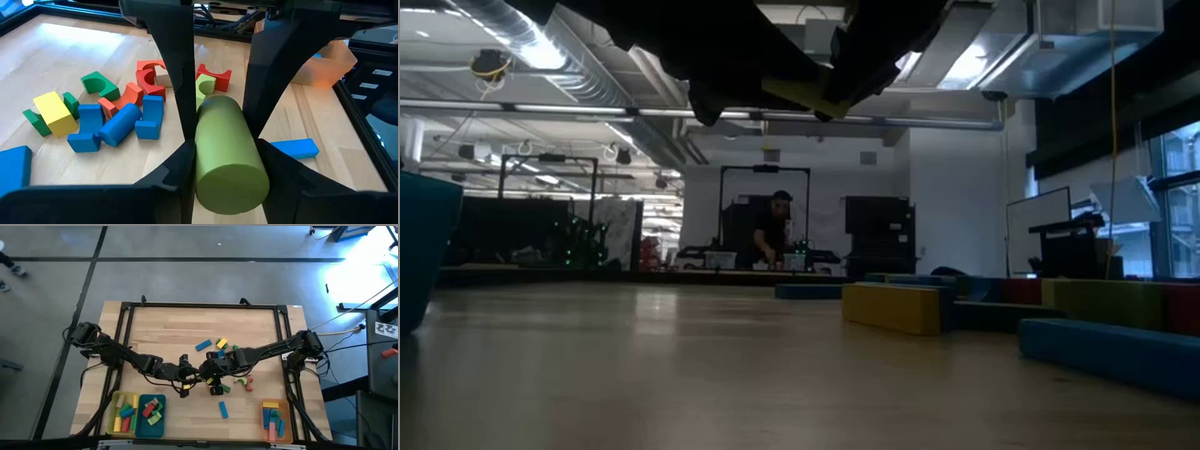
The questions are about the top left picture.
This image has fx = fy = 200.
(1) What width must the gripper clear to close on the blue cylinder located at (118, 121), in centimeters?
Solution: 3.0
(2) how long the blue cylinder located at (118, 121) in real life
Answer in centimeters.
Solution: 6.4
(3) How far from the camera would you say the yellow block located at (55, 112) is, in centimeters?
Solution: 26.6
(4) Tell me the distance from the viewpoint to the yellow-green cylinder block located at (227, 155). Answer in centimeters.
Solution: 7.6
